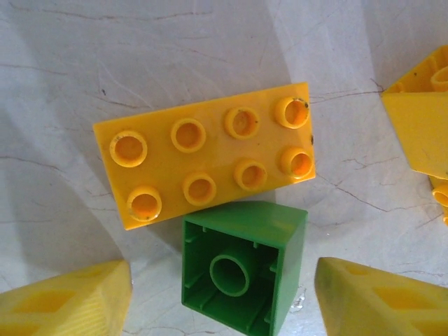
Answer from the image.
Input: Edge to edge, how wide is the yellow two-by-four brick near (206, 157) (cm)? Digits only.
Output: 3.0
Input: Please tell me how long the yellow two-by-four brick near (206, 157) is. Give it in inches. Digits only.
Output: 2.5
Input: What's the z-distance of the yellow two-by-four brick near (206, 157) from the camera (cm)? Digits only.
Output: 7.8
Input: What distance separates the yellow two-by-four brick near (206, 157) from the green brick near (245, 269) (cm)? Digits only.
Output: 3.3
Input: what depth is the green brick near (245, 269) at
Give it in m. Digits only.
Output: 0.077
